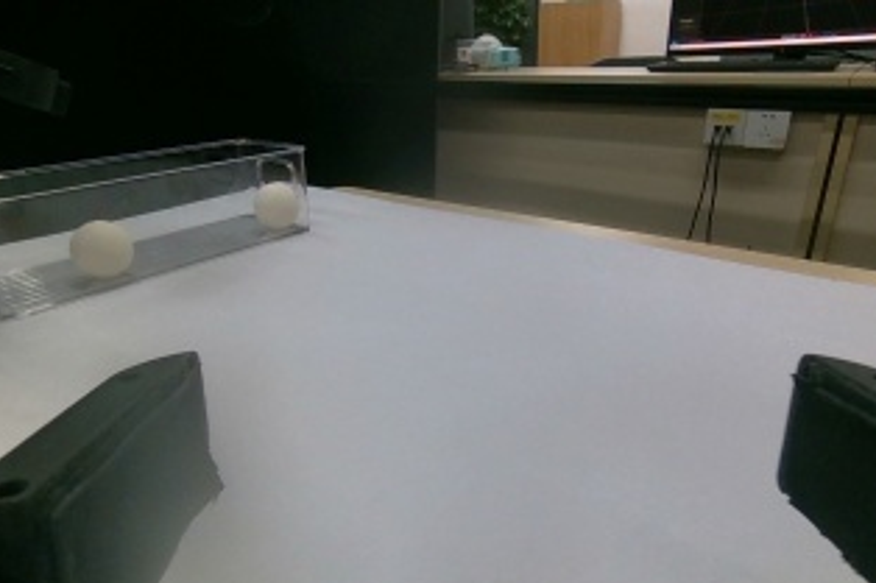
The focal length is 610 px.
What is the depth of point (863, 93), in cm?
119.7
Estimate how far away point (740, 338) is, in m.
0.320
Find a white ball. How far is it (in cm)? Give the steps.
Location: (99, 244)
Edge pixels: (101, 221), (101, 277)
Span in pixels = 277 - 221 = 56 px
Physical span ≈ 3.7 cm
Depth = focal length · physical span / span in pixels = 610 · 3.7 / 56 = 40.3 cm
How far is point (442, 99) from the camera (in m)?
1.850
